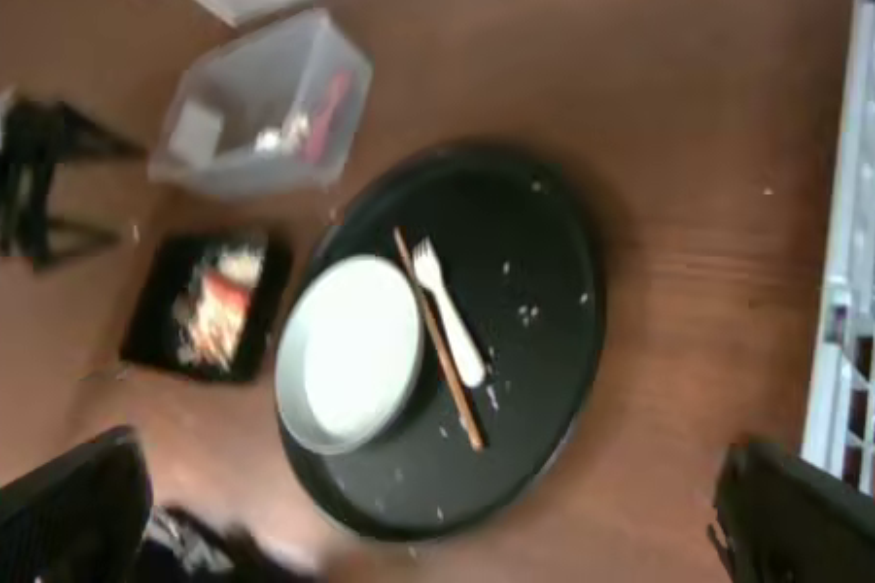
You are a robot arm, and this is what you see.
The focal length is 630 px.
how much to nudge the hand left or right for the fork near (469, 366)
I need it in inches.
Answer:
right 1 in
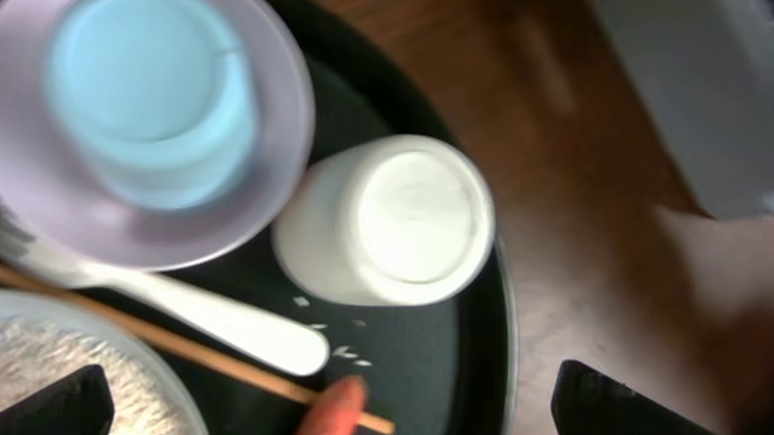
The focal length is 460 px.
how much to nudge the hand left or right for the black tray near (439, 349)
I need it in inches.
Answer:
right 2 in
